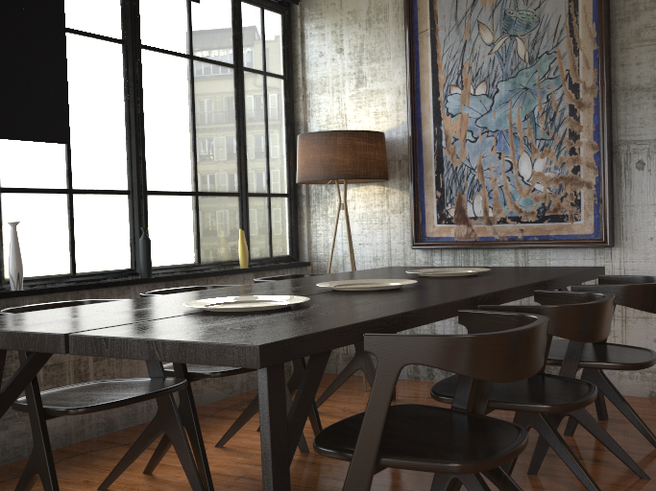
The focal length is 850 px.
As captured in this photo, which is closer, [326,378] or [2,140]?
[2,140]

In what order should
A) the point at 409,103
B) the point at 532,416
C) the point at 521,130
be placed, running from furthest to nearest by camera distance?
the point at 409,103 → the point at 521,130 → the point at 532,416

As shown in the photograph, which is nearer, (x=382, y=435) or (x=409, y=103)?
(x=382, y=435)

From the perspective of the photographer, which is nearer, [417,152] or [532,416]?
[532,416]

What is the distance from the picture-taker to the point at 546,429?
13.3 feet

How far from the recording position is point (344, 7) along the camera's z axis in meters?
7.36

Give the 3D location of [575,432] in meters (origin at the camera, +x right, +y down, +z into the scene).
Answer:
(1.53, 1.16, 5.19)

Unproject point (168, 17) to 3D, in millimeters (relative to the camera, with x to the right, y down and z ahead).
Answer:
(-1168, -1676, 6339)

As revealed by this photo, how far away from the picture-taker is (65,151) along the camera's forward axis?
5.55 metres

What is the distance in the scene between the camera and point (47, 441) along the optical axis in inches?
143

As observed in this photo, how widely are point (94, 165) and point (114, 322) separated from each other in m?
2.80

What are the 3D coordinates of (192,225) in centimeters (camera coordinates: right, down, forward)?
(-102, -15, 653)

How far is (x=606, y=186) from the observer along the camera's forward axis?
607 cm

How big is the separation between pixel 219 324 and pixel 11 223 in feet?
8.48

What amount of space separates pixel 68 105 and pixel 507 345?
387 centimetres

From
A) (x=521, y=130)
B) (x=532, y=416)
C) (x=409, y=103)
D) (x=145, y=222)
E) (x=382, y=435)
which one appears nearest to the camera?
(x=382, y=435)

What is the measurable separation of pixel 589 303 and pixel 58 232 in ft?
11.4

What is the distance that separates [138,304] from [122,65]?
2618 mm

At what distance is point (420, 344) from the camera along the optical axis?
262cm

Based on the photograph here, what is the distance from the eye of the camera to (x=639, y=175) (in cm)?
605

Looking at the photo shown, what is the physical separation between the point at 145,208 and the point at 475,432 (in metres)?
3.68

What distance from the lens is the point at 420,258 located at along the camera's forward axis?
706cm

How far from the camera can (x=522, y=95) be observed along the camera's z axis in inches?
254
